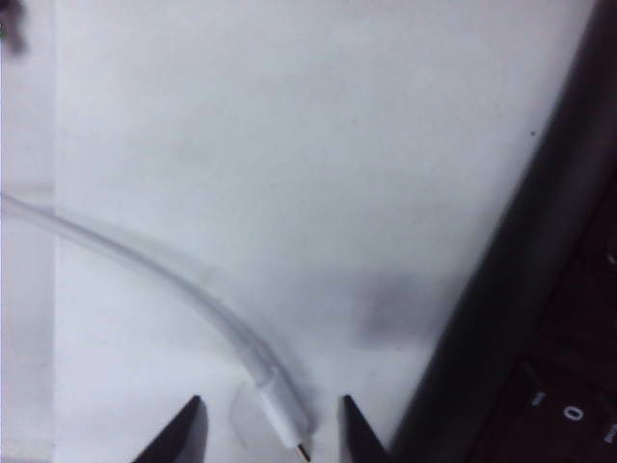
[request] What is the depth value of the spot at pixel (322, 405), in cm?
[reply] approx. 12.0 centimetres
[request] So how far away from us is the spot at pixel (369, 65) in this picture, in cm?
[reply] approx. 10.8 centimetres
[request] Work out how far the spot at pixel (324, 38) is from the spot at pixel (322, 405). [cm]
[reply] approx. 9.5 centimetres
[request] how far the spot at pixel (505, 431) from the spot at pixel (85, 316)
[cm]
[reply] approx. 10.6 centimetres
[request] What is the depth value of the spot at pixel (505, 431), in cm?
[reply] approx. 10.3 centimetres
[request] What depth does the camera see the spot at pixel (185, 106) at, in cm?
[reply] approx. 10.6 centimetres
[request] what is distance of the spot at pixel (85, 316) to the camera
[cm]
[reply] approx. 11.2 centimetres
